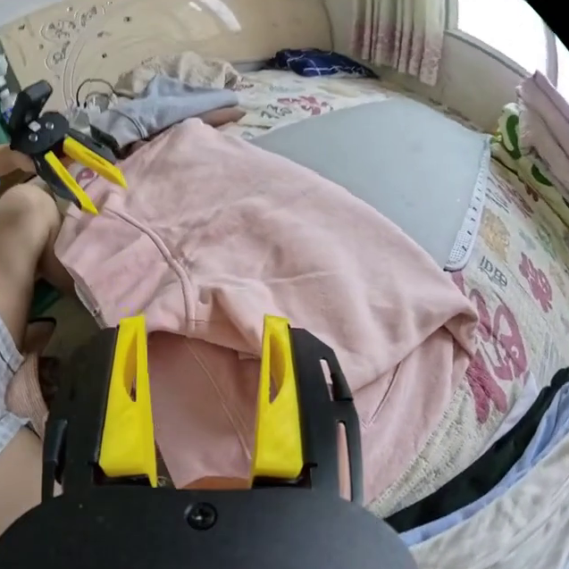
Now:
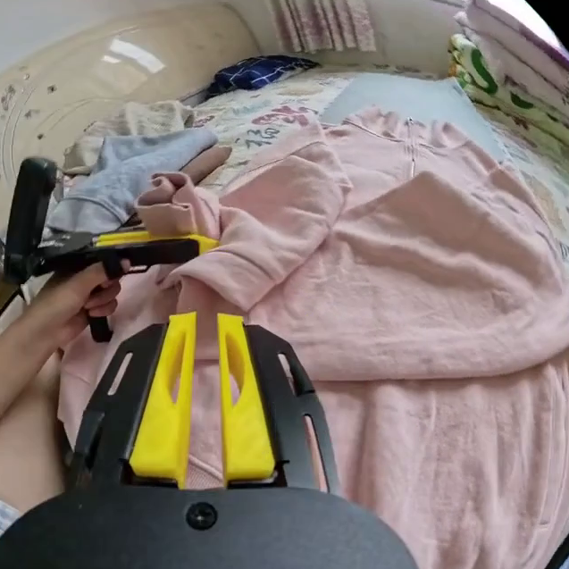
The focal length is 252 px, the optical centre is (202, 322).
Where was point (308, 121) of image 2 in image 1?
[319, 113]
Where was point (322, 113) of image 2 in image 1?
[333, 111]
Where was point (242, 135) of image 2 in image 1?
[262, 106]
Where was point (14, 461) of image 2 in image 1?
[8, 266]
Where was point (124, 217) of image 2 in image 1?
[144, 134]
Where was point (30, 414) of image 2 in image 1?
[32, 240]
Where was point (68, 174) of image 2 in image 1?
[116, 93]
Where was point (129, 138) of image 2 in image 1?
[174, 81]
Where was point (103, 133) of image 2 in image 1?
[156, 70]
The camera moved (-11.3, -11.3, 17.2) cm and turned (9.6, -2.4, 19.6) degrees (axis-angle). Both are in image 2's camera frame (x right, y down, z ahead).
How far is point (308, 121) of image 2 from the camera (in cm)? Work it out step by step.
Same point in image 1: (319, 113)
Lens distortion: too large to triangulate
Depth ≈ 51.2 cm
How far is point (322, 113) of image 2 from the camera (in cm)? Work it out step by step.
Same point in image 1: (333, 111)
Lens distortion: too large to triangulate
Depth ≈ 50.7 cm
